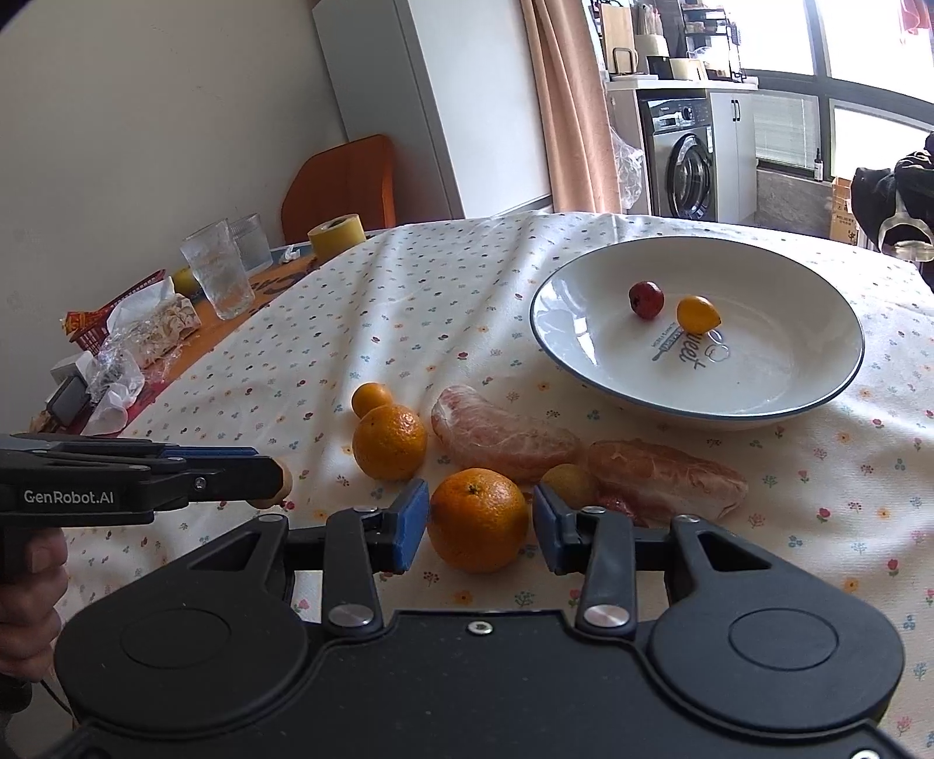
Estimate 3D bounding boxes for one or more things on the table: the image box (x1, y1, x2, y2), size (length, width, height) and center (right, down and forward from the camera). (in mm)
- peeled pomelo segment: [587, 438, 748, 526], [69, 35, 21], [83, 46, 169] mm

